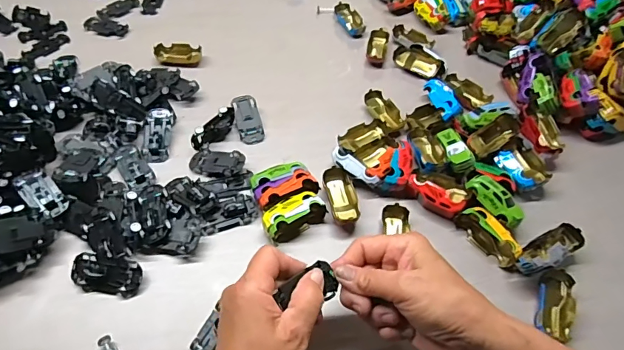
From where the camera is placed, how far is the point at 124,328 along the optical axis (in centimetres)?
37.5

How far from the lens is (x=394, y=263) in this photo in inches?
13.48

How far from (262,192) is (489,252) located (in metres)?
0.24

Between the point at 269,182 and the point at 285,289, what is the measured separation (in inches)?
5.56

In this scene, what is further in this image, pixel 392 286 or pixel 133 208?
pixel 133 208

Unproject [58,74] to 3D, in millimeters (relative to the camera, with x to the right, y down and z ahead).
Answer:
(-331, -130, 537)

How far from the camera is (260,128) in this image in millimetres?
512

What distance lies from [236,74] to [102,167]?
22.0cm

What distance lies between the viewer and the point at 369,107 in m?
0.53

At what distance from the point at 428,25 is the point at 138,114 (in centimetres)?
44.9

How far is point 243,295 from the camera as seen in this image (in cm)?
29.7

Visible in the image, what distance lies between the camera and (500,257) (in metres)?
0.44

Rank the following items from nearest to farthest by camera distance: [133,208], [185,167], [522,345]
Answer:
[522,345] < [133,208] < [185,167]

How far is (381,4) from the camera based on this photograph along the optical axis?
68.5 centimetres

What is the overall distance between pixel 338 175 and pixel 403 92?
0.17 metres

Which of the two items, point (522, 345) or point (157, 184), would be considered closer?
point (522, 345)

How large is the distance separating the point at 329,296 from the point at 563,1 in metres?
0.56

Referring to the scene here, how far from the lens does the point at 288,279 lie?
0.34 meters

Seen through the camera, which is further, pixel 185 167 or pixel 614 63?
pixel 614 63

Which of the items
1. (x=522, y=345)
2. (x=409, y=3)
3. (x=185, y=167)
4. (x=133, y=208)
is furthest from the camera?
(x=409, y=3)

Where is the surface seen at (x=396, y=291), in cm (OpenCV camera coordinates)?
(6.1, 8.4, 30.9)

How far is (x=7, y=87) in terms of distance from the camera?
48.3 centimetres

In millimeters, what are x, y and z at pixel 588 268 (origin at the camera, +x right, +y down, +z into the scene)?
(274, 92, 430)
